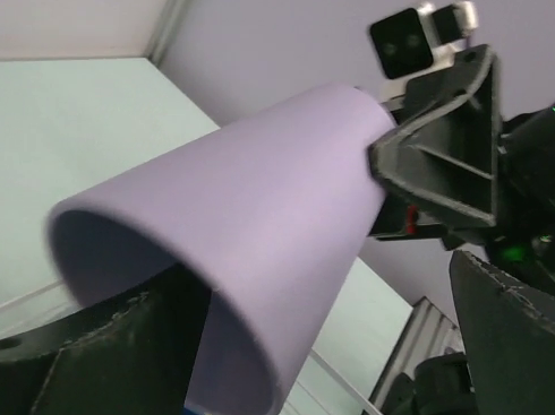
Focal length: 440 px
Input: The gripper must shift which way to line up with the dish rack near (324, 414), left or right?
Output: left
Input: Would the dish rack near (324, 414) remain out ahead of the end effector after it moves 0.089 m forward? (Y/N)
Output: N
